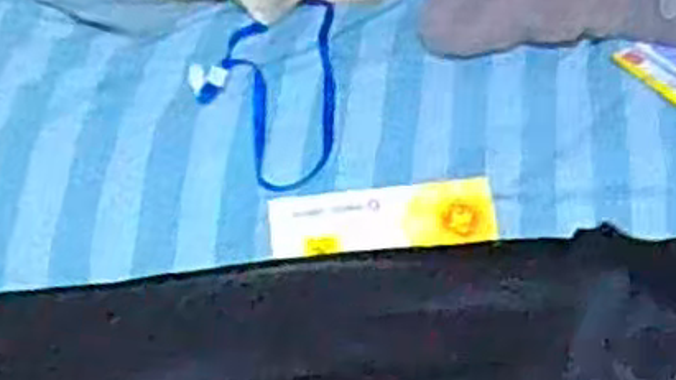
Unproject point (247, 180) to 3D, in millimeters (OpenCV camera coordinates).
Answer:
(-62, -7, 743)

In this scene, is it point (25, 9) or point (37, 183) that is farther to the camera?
point (25, 9)

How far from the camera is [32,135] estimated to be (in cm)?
76.6

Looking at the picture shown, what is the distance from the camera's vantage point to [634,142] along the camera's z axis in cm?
71.9

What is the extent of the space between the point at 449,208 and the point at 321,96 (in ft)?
0.495

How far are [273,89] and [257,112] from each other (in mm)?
24

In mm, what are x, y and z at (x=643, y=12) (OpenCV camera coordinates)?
(229, -135, 748)

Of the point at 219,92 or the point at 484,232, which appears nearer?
the point at 484,232

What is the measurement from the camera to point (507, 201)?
71.9cm

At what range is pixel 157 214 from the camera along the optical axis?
0.730m

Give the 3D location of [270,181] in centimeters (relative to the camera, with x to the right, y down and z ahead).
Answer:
(-4.6, -0.6, 74.0)

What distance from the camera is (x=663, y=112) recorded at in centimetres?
73.3

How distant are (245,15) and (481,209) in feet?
0.878

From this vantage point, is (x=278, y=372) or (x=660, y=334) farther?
(x=278, y=372)

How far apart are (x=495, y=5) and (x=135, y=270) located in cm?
31.2

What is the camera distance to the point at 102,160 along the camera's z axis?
0.752 meters

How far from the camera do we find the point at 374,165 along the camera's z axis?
0.740 meters

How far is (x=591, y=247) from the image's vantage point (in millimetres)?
587

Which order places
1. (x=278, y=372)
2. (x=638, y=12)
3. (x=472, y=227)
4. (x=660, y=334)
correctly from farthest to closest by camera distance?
(x=638, y=12), (x=472, y=227), (x=278, y=372), (x=660, y=334)

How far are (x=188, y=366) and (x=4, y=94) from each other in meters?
0.299

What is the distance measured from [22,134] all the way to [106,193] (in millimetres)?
80

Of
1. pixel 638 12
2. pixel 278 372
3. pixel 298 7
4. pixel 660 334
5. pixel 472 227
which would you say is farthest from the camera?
pixel 298 7

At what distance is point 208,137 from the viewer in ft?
2.503
